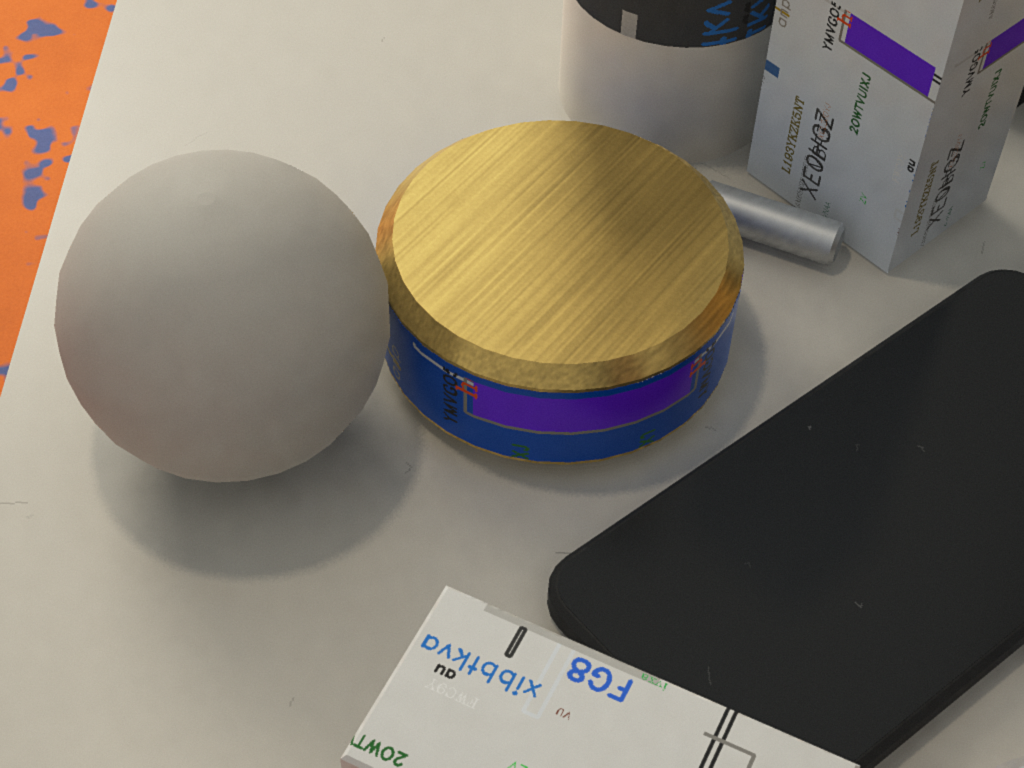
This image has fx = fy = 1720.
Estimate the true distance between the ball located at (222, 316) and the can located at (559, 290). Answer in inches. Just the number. 3.2
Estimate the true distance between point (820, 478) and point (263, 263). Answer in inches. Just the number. 5.3
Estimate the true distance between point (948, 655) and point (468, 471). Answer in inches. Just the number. 4.5
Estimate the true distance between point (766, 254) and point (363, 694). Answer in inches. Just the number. 6.3
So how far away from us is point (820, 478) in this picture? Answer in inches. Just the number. 15.1
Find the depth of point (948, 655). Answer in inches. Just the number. 14.1
